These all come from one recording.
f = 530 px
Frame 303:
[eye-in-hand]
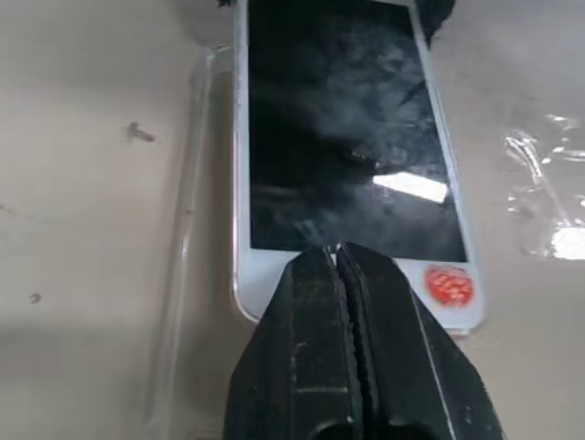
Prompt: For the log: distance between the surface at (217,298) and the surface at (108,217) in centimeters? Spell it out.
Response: Three centimetres

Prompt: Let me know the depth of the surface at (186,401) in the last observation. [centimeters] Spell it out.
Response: Ten centimetres

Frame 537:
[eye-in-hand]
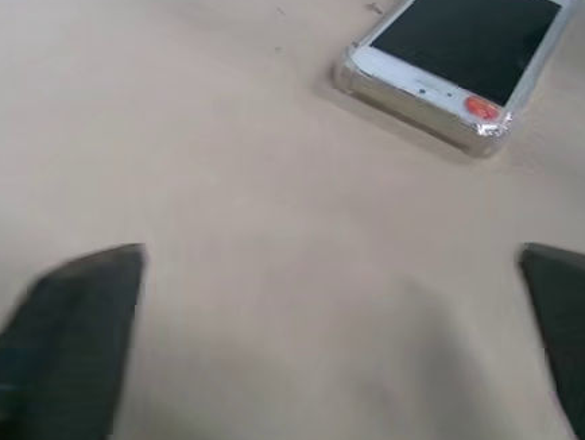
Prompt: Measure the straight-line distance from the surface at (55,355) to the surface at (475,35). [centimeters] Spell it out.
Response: Eighteen centimetres

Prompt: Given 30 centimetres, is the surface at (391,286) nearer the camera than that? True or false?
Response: True

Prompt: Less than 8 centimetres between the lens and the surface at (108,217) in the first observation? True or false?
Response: False

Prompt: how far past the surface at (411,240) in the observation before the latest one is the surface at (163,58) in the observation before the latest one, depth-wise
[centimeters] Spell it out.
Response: Four centimetres

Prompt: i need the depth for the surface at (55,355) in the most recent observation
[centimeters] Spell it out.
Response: Six centimetres

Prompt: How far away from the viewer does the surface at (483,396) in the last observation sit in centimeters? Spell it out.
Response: Ten centimetres

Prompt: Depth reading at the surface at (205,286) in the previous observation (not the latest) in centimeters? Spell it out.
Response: Twelve centimetres

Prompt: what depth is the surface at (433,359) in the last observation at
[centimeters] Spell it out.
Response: Eleven centimetres

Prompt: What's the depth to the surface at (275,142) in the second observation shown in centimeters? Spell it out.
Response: Fifteen centimetres

